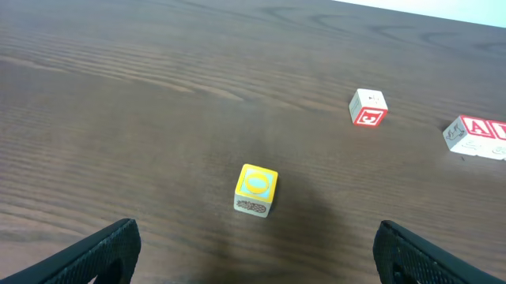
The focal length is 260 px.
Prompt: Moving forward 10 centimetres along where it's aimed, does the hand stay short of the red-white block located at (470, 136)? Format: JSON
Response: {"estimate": true}

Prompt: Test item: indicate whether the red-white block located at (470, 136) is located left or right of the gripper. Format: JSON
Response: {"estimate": "right"}

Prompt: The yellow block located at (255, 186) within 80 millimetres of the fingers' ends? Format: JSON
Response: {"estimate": false}

